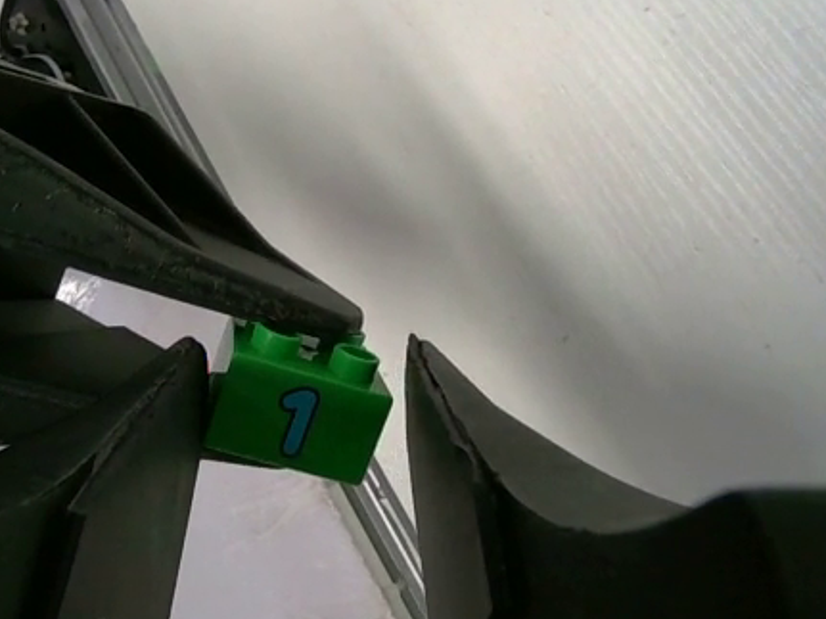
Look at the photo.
- How wide do my fingers need to spread to hold the small dark green lego? (in cm)
- approximately 2.2 cm
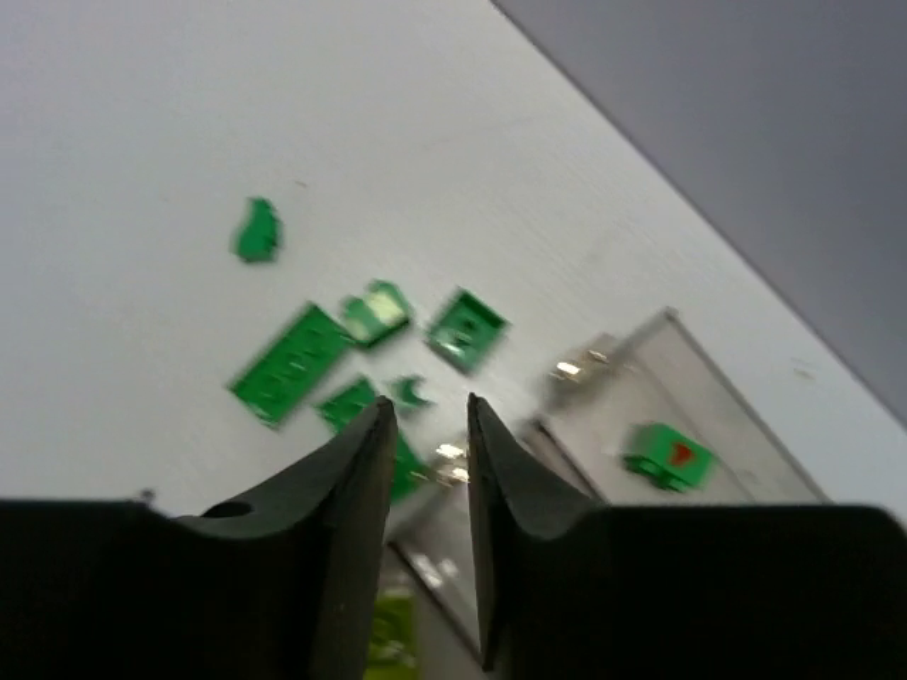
- How wide do my fingers need to spread to hold the green brick @ (313, 343)? (in cm)
- approximately 3.3 cm
